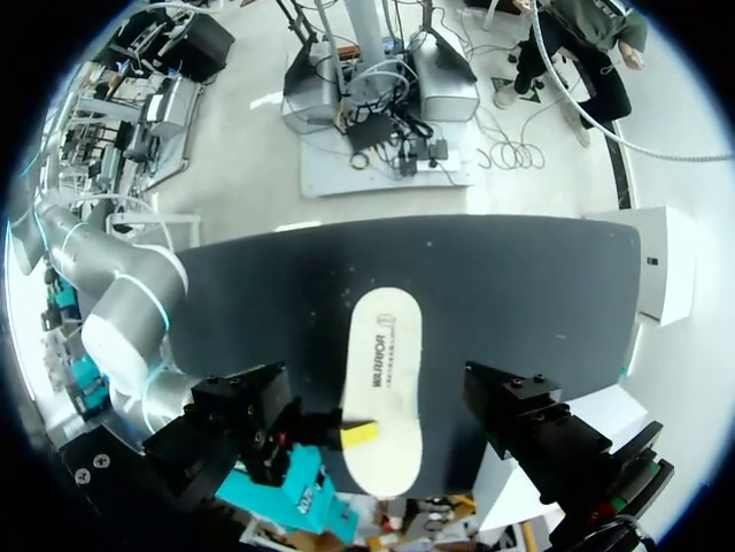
Distance from camera to the insole at (388, 380): does it exceed 9.1 centimeters? Return JSON. Answer: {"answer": true}
If I'm looking through this camera, how far away is the spot at (268, 161), in centimetres? Round it. Return JSON. Answer: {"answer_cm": 109}
In this picture, how far from the camera is the spot at (559, 255), in centimetres? Round it. Return JSON. Answer: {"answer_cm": 32}
What depth would a depth sensor at the camera report for the spot at (258, 155), in centimetres? Round it. Return JSON. Answer: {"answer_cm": 109}
Tell me if the spot at (296, 156) is farther away than the spot at (306, 400). Return JSON. Answer: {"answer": true}
